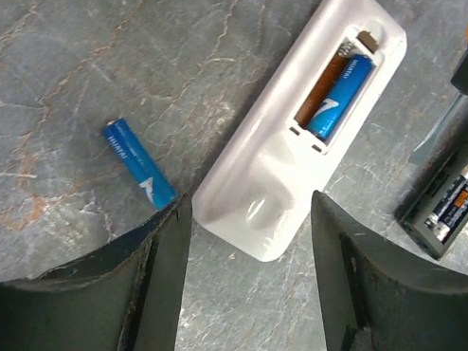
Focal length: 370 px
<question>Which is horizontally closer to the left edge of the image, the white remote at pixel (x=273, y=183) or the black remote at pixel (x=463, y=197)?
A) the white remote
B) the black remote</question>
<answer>A) the white remote</answer>
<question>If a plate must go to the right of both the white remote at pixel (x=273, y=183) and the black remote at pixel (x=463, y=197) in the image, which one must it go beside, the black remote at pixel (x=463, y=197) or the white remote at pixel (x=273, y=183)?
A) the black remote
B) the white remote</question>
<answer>A) the black remote</answer>
